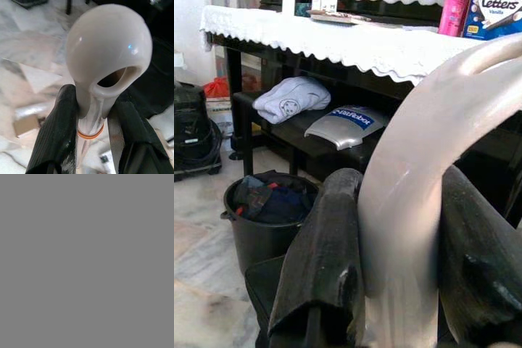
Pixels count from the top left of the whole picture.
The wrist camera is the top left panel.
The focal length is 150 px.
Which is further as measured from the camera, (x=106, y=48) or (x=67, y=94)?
(x=67, y=94)

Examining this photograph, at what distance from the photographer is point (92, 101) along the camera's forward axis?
0.223ft

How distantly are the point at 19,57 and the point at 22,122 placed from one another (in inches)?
16.50

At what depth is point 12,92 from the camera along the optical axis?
2.719ft

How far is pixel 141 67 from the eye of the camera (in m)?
0.06

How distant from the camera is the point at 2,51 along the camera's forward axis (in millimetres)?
912

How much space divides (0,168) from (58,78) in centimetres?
54.8

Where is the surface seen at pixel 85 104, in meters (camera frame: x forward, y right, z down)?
(0.072, -0.001, 0.009)

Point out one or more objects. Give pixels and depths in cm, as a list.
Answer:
- broom handle (108, 54): 6.1 cm

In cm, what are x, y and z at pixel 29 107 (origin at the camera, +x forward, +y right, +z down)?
(78.8, -31.2, 11.0)

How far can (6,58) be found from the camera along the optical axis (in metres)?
0.90

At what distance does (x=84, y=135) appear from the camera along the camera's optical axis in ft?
0.37

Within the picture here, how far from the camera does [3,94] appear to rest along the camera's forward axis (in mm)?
818

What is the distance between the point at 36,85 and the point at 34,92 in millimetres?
45

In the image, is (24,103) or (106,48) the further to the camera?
(24,103)

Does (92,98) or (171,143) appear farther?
(171,143)

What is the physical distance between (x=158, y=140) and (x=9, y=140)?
837mm
